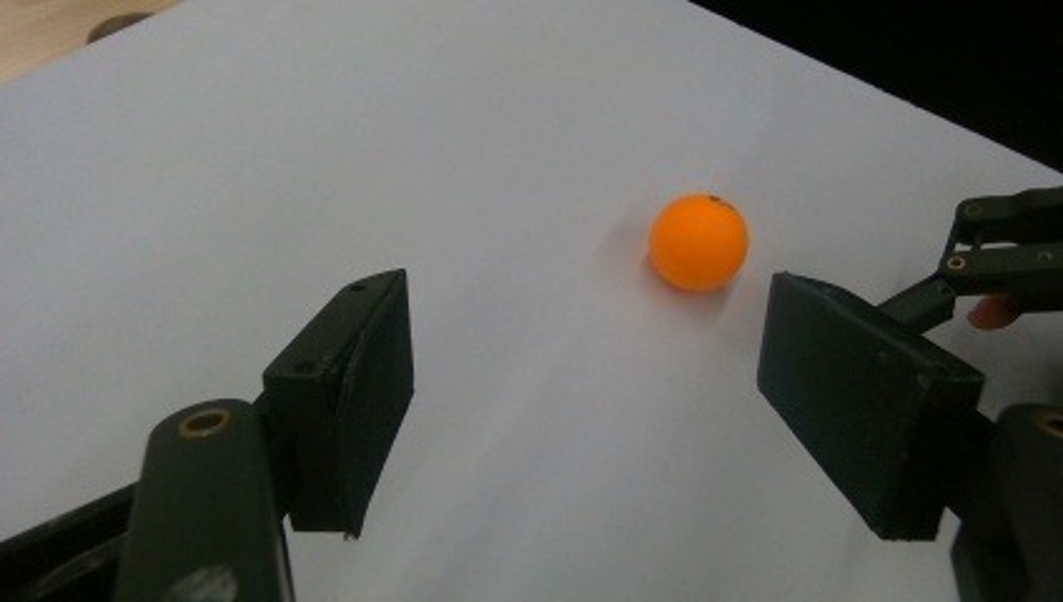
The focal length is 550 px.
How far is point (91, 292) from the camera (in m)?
0.19
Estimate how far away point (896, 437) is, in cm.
7.4
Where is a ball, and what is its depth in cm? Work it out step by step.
Position in the image: (698, 242)
Edge pixels: (676, 286), (720, 198)
Apparent size = sqrt((720 - 676)^2 + (286 - 198)^2) = 98 px
True size ≈ 3.9 cm
Distance = focal length * true size / apparent size = 550 * 3.9 / 98 = 21.9 cm
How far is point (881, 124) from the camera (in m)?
0.33
